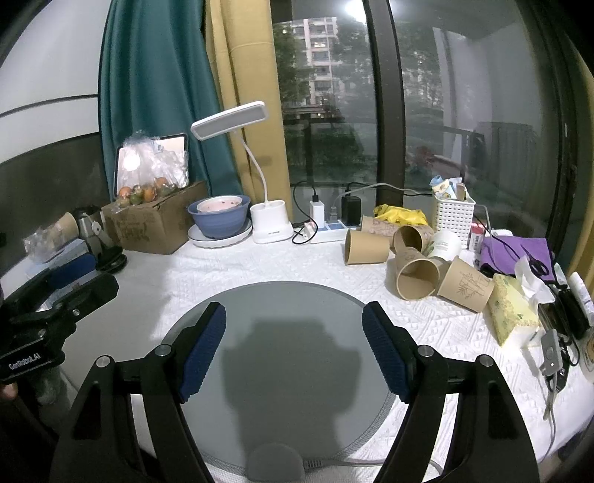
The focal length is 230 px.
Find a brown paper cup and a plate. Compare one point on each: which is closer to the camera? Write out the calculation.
Brown paper cup: pixel (362, 247), depth ~ 40.6 cm
Plate: pixel (195, 235), depth ~ 55.1 cm
Compare the depths: 40.6 < 55.1
Closer: brown paper cup
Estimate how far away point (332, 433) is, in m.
0.161
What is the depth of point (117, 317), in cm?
30.6
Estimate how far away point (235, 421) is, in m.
0.176
